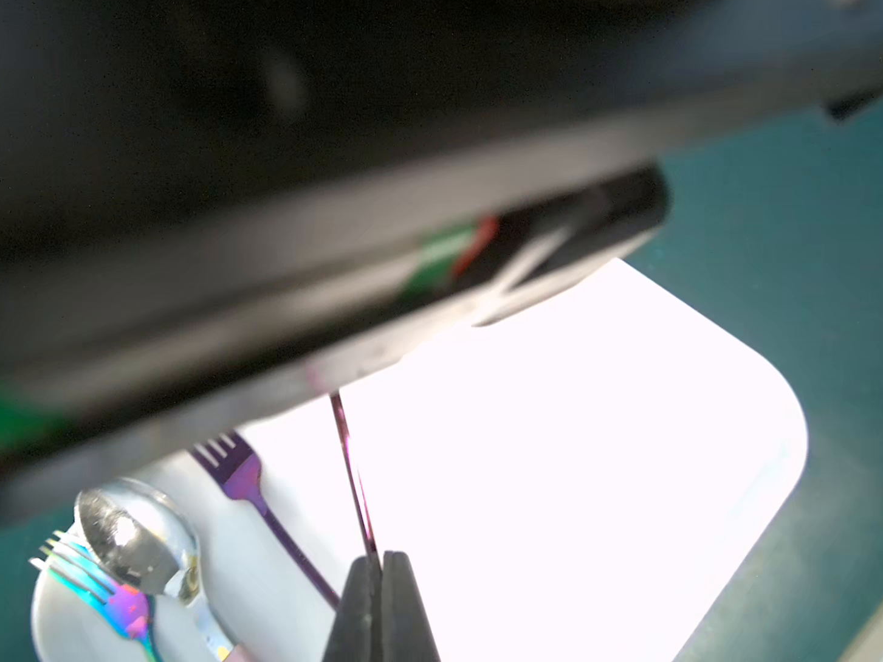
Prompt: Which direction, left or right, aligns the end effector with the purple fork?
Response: Left.

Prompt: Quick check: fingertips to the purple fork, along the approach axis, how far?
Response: 3.5 inches.

